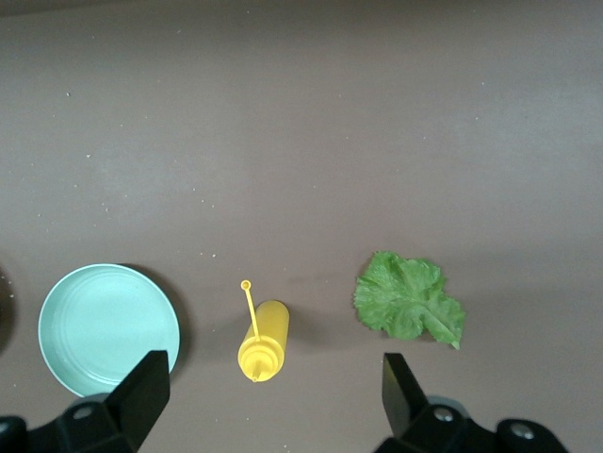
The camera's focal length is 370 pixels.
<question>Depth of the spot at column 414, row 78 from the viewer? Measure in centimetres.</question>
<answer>48.0</answer>
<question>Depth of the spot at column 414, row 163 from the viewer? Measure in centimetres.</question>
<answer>48.9</answer>
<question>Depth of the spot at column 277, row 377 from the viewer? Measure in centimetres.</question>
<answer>51.9</answer>
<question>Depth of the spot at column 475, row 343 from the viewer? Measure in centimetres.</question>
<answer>50.5</answer>
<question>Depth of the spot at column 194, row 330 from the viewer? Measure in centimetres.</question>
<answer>51.9</answer>
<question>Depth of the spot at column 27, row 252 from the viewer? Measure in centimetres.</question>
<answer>52.1</answer>
